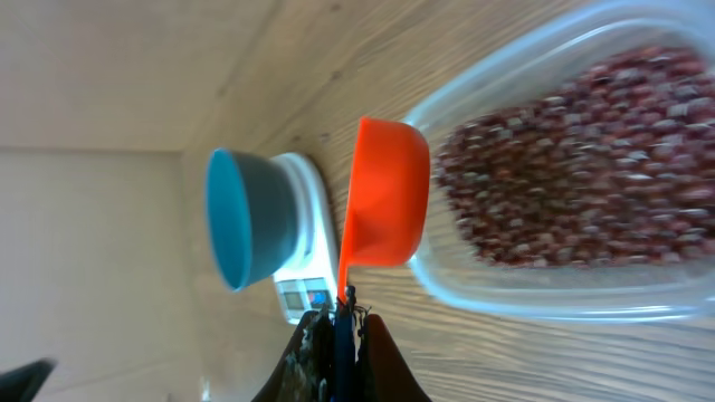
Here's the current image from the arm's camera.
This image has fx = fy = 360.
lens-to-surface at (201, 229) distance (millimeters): 958
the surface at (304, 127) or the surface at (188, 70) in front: surface at (304, 127)
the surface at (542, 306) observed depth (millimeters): 156
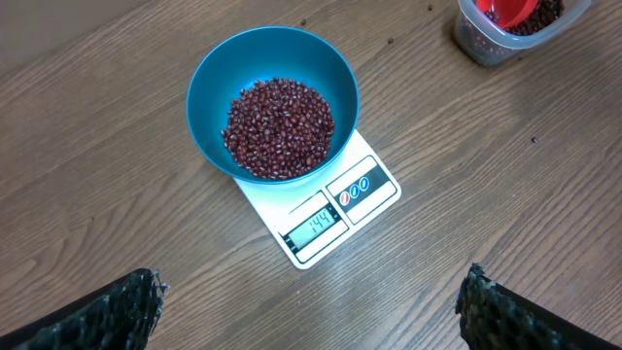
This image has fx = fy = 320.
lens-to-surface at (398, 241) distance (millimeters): 370
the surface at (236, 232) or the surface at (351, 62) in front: surface at (236, 232)
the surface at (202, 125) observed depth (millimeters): 318
